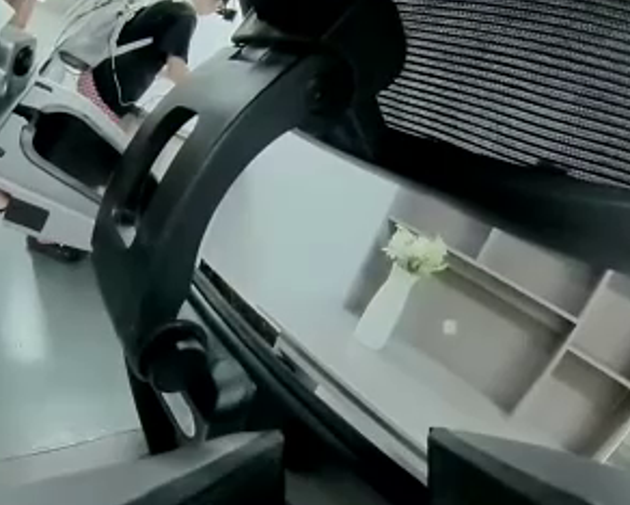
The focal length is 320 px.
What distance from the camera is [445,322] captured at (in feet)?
3.21

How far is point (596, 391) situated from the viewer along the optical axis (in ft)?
2.16

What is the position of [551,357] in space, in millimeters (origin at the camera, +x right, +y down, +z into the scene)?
(644, 283, 732)

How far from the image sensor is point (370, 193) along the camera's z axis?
1.06m

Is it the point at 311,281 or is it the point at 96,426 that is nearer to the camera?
the point at 96,426

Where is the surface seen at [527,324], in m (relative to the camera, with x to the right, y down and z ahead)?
(0.599, 0.201, 0.796)

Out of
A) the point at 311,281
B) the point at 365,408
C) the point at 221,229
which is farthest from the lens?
the point at 221,229

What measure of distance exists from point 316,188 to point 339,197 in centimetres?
12.5

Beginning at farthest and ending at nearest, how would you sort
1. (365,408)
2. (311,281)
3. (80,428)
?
(311,281) → (80,428) → (365,408)

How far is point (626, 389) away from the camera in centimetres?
60.2

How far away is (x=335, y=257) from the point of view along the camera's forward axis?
115.2 centimetres

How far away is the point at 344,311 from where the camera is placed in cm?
106.4

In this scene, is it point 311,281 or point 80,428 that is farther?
point 311,281

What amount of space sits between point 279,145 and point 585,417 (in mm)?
1480

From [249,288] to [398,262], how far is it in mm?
857

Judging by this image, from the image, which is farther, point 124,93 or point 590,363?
point 124,93

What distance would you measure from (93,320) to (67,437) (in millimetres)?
570

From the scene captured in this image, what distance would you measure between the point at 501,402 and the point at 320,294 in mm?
716

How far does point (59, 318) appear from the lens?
1121 millimetres

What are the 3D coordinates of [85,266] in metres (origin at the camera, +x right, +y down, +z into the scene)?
(-1.165, 0.057, 1.496)

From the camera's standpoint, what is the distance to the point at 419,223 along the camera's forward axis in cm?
96.2

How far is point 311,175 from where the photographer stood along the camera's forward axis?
49.02 inches

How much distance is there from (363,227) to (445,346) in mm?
475
